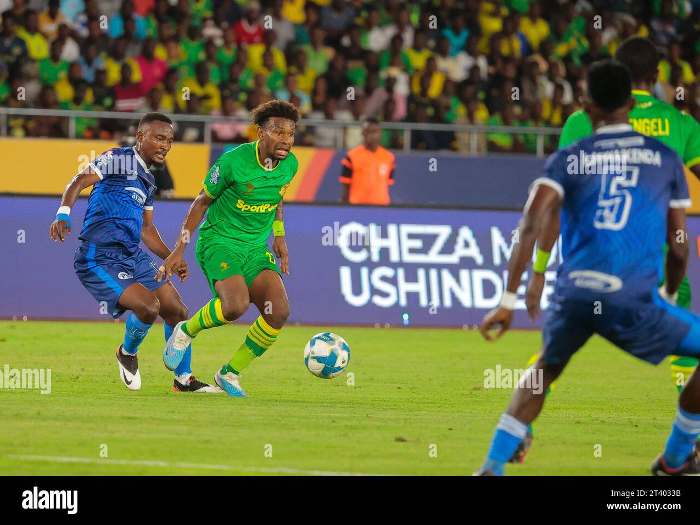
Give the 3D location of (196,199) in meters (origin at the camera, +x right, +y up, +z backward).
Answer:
(-1.30, 0.54, -9.42)

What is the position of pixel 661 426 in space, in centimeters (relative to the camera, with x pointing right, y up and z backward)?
(236, -124, -837)

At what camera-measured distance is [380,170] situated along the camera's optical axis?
1677 centimetres

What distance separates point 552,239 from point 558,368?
71 cm

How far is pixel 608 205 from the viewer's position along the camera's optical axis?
5803 millimetres

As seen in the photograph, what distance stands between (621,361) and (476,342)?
6.33 ft

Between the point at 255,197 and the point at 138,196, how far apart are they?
1.13 m

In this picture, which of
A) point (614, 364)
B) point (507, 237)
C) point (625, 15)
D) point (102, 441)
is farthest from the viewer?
point (625, 15)

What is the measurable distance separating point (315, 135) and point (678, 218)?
12.6 m

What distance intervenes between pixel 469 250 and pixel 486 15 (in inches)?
307

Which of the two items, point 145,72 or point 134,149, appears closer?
point 134,149

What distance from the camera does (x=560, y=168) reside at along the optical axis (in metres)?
5.76

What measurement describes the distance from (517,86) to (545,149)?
6.26ft

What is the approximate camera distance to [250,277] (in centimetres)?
967

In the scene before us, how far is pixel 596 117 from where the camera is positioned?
615cm

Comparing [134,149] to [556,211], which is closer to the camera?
[556,211]

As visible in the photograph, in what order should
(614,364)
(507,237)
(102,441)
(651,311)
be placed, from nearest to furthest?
(651,311)
(102,441)
(614,364)
(507,237)

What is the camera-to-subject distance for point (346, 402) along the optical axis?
9164 mm

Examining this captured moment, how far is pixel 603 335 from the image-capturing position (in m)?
5.88

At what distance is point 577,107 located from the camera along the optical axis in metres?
20.2

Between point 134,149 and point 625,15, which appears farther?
point 625,15

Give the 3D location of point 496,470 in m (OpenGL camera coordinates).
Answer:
(0.76, -1.09, -5.76)

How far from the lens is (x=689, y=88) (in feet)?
67.2
